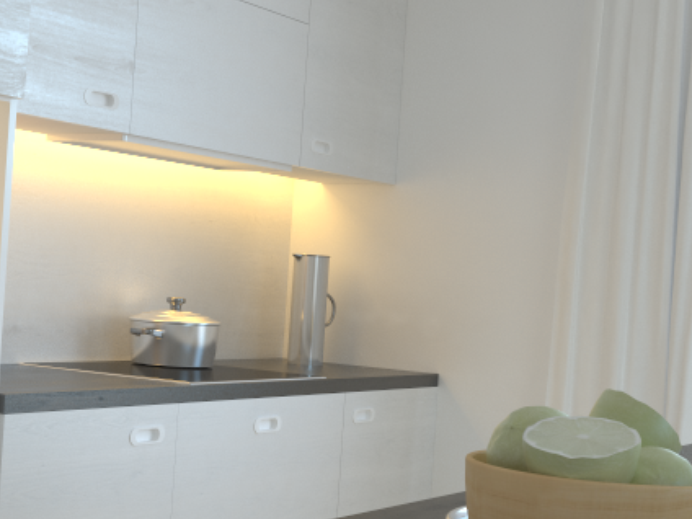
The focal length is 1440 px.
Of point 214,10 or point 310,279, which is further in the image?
point 310,279

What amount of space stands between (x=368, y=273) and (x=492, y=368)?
534 mm

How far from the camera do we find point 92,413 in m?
3.13

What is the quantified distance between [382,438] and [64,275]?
1084mm

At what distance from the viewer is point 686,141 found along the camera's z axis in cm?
417

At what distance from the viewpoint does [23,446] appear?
2.95 meters

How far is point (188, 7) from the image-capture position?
3707 millimetres

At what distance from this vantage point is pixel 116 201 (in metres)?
4.10

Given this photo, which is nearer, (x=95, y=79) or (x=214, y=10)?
(x=95, y=79)

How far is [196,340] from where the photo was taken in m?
4.00

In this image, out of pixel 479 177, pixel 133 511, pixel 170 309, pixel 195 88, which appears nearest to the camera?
pixel 133 511

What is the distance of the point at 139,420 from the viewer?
3282 mm

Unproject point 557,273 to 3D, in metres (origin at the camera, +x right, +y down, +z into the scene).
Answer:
(0.63, 0.04, 4.38)

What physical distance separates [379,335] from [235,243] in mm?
561

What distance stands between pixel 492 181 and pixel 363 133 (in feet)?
1.42

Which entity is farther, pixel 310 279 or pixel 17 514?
pixel 310 279

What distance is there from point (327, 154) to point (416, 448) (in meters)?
0.96

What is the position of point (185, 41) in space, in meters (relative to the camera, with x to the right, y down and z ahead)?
(-0.41, -0.56, 3.70)

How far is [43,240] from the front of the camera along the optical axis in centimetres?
384

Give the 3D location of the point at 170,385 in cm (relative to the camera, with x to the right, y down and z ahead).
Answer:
(-42, 30, 340)

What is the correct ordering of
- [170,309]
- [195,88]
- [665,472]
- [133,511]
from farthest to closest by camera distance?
[170,309] → [195,88] → [133,511] → [665,472]

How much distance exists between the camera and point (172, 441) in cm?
340

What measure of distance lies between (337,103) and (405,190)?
47 cm
